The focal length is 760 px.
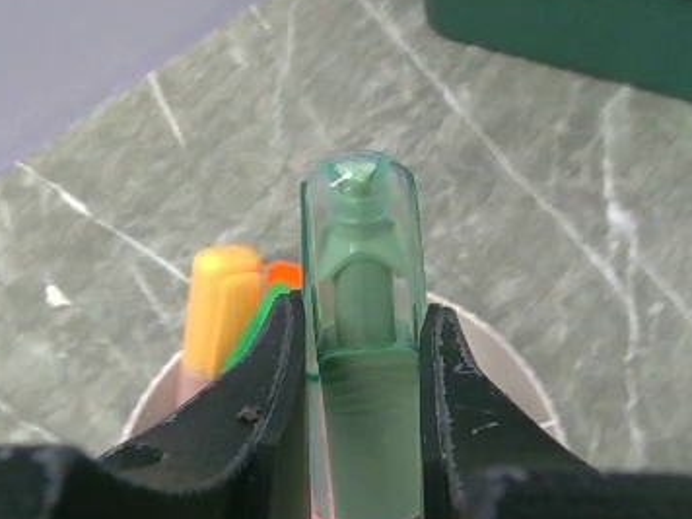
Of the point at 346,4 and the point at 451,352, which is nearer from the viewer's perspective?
the point at 451,352

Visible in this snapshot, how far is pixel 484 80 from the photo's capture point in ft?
1.48

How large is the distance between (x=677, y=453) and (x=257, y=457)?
30.8cm

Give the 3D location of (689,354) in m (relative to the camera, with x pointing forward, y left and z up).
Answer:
(0.354, -0.165, -0.046)

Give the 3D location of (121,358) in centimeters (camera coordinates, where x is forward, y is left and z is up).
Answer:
(37.9, 10.7, -4.8)

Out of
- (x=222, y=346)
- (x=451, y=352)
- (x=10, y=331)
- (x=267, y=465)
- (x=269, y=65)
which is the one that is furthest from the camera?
(x=269, y=65)

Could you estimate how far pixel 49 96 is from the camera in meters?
0.44

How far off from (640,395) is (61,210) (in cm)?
31.5

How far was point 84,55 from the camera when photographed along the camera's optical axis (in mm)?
438

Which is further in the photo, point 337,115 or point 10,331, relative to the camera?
point 337,115

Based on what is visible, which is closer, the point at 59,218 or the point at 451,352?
the point at 451,352

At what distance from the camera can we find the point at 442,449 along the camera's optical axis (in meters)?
0.08

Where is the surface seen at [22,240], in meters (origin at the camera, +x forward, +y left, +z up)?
(0.418, 0.171, 0.011)

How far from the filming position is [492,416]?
9.0cm

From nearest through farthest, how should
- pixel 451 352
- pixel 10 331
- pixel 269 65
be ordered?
pixel 451 352 → pixel 10 331 → pixel 269 65

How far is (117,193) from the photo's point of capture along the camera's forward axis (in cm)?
42.9

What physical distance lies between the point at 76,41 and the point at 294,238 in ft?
0.54

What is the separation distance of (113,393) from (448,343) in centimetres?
28.5

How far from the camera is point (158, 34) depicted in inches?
18.19

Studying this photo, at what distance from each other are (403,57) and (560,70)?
96mm

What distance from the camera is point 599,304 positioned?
0.37m

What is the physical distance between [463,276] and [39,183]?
241 mm

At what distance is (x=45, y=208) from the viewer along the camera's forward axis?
427mm
